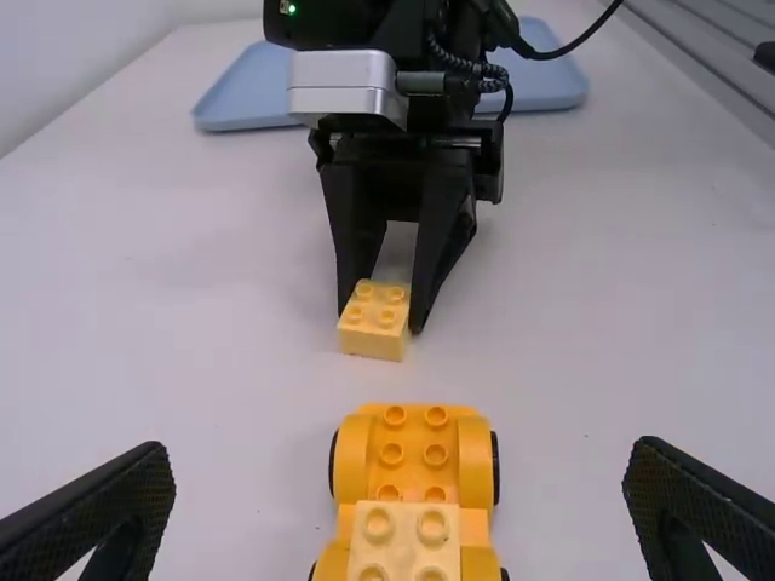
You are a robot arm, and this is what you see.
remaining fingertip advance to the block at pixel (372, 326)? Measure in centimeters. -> 12.7
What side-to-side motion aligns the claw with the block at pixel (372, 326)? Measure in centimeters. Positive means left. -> 1.3
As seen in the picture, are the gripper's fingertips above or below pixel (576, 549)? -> above
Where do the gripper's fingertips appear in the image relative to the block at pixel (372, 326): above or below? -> below
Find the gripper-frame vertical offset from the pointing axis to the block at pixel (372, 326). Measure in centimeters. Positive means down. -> 4.0
